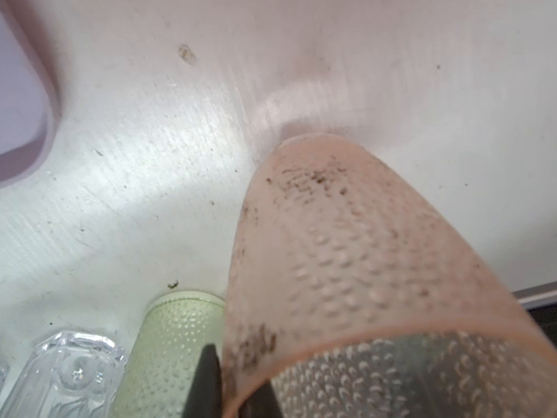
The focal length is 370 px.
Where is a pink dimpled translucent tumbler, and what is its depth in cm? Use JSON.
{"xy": [418, 377], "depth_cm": 12.0}
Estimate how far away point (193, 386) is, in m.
0.075
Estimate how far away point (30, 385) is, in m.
0.208
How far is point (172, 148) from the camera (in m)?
0.163
